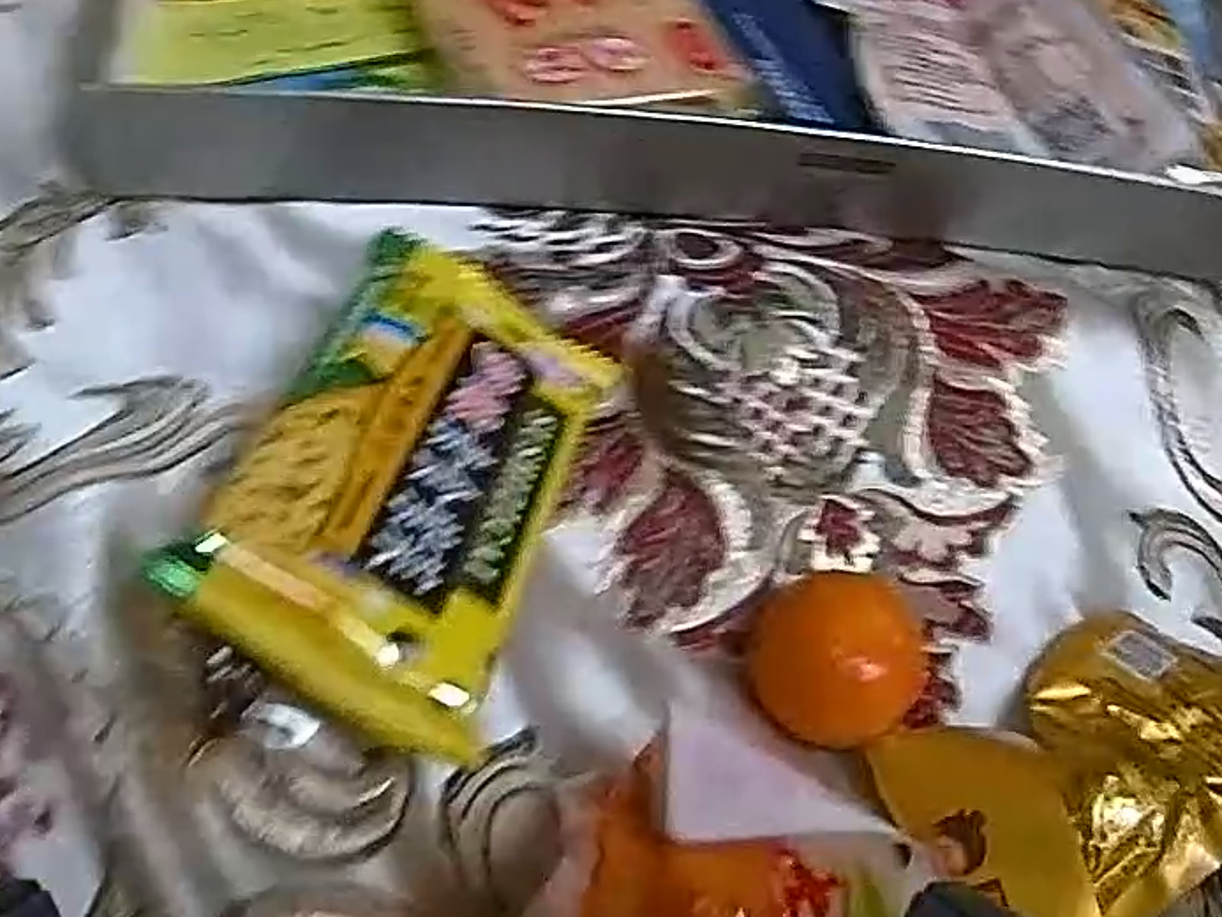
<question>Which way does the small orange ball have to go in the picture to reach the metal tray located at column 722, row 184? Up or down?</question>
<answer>up</answer>
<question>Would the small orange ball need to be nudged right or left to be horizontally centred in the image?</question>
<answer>left</answer>
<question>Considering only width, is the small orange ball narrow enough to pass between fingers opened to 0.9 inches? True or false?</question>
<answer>False</answer>
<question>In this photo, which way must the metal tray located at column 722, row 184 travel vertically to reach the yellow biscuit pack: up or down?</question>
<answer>down</answer>
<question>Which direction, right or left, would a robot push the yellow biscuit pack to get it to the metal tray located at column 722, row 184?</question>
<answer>right</answer>
